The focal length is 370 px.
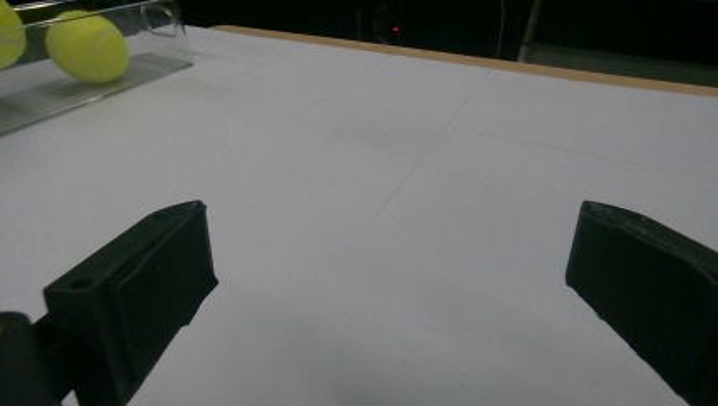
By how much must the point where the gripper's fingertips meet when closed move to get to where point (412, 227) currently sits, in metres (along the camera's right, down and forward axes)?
(0.021, 0.004, 0.088)

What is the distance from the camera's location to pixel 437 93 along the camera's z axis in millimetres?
343

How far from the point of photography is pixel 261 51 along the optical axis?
46.2cm

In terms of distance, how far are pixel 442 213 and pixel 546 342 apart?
85mm

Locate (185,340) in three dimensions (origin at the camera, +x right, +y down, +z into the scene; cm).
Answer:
(-7.0, 5.6, 15.0)

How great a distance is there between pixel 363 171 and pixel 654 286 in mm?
187

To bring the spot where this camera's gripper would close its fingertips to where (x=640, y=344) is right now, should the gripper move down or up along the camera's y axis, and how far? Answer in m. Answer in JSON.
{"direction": "down", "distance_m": 0.020}

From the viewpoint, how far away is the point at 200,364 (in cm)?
14.1

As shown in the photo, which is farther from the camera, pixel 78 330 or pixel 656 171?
pixel 656 171

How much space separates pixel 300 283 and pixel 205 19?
1365 mm

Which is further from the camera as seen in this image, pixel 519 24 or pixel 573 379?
pixel 519 24

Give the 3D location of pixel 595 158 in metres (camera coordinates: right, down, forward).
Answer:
(0.163, -0.032, 0.251)

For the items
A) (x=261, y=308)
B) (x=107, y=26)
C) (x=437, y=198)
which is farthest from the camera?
(x=107, y=26)

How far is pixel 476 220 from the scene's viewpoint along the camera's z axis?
0.204 meters

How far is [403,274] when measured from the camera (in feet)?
0.573

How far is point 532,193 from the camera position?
0.222m

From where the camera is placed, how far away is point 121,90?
14.43 inches

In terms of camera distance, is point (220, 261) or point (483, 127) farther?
point (483, 127)

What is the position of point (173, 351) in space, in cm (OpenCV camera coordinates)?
(-7.4, 5.9, 14.6)

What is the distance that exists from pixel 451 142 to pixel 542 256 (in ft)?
0.383

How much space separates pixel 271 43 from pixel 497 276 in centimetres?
44.6

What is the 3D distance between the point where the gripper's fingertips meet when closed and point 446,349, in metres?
0.064

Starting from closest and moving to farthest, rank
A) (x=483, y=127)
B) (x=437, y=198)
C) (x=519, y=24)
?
(x=437, y=198)
(x=483, y=127)
(x=519, y=24)

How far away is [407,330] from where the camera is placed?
0.151 m

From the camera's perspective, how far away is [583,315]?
6.10 inches

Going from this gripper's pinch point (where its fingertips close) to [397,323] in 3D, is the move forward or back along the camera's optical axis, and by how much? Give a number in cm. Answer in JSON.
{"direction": "forward", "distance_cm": 4.2}

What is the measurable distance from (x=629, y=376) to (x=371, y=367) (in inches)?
3.74
